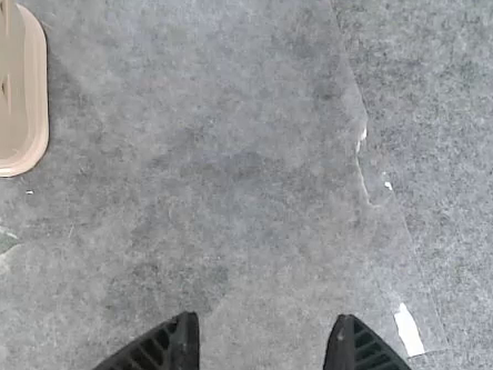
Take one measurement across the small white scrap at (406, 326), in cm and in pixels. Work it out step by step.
Actual size ≈ 2.5 cm
Edge pixels: (399, 305), (416, 355)
Size in the image = sqrt((416 - 399)^2 + (355 - 305)^2) = 53 px
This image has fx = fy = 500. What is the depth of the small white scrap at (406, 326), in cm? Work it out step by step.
Distance = focal length * actual size / size in the image = 500 * 2.5 / 53 = 23.6 cm
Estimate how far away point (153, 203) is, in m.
0.225
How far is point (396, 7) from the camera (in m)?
0.239
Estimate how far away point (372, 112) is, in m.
0.238
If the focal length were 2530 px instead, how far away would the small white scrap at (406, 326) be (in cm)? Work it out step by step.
Distance = focal length * actual size / size in the image = 2530 * 2.5 / 53 = 119.3 cm
